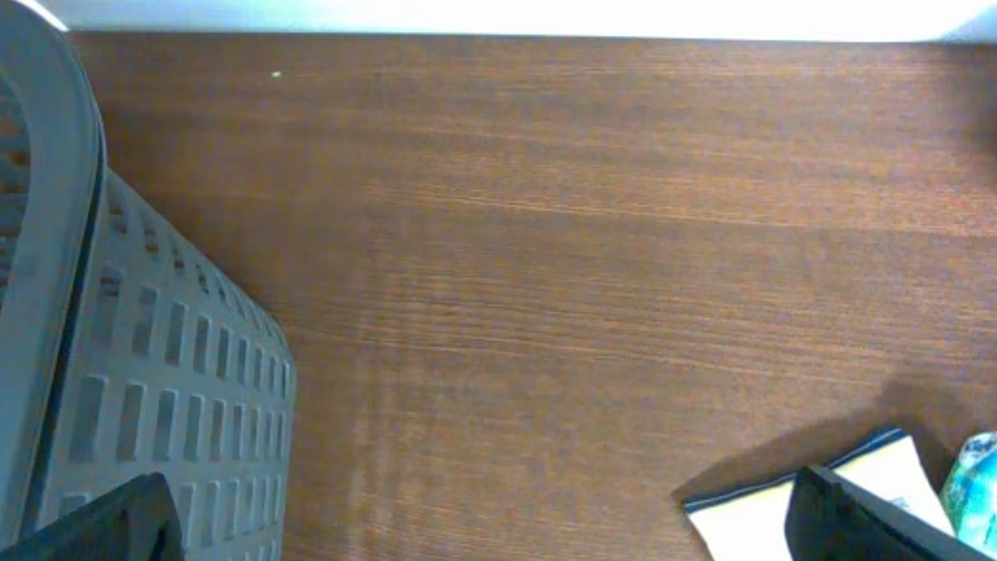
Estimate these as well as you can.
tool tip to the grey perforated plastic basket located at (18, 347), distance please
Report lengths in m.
0.139 m
